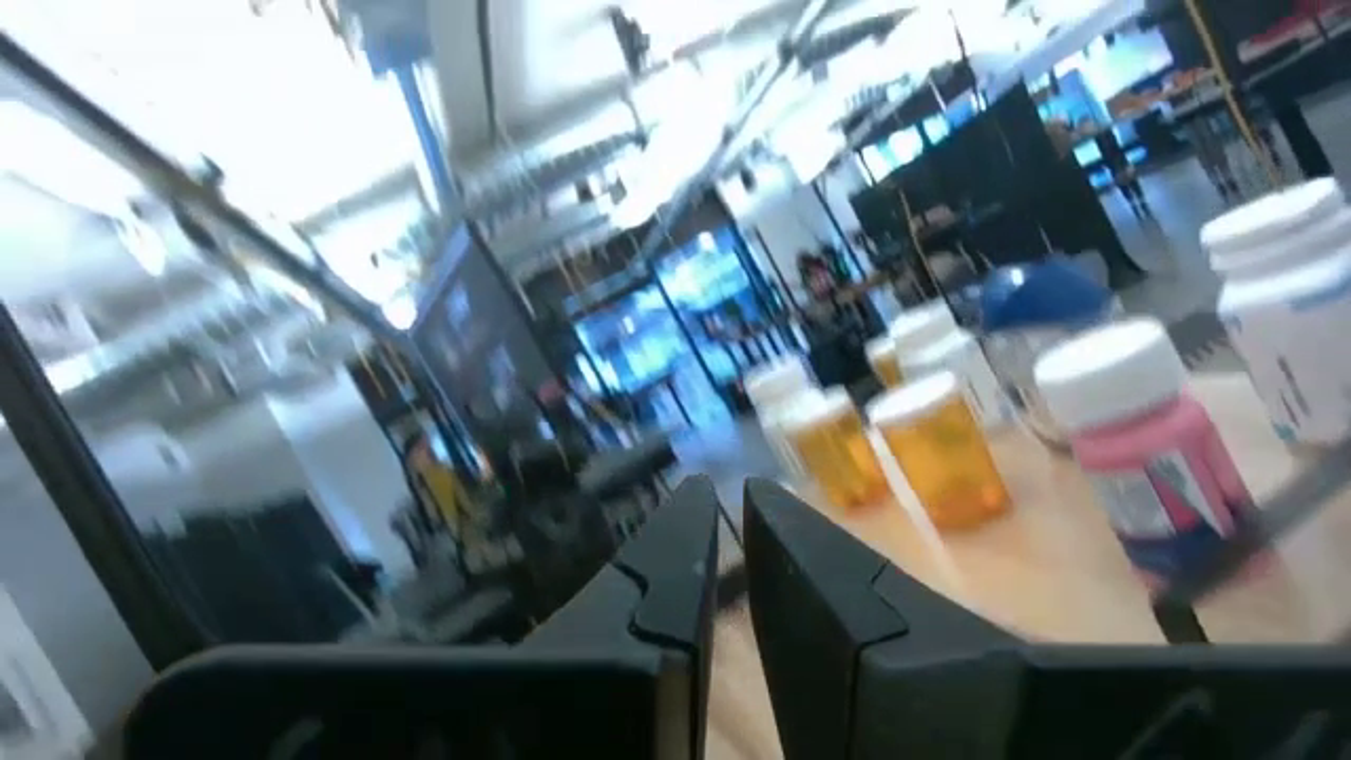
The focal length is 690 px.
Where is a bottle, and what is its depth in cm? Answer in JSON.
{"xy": [1147, 444], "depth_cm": 19.9}
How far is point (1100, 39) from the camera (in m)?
3.714
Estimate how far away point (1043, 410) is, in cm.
32.7
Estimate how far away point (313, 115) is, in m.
2.985
